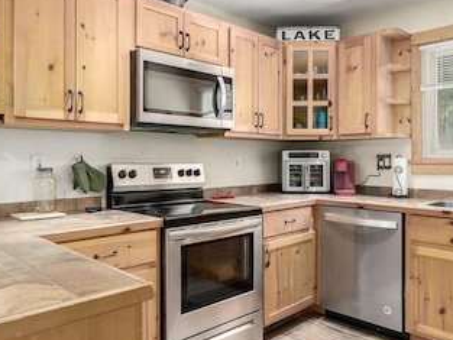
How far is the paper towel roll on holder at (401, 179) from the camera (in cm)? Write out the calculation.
Edge pixels: (400, 156), (400, 197)
True size ~ 32.3 cm
Size in the image = 197 - 156 = 41 px
Focal length ~ 400 px
Depth = focal length * true size / size in the image = 400 * 32.3 / 41 = 315.1 cm
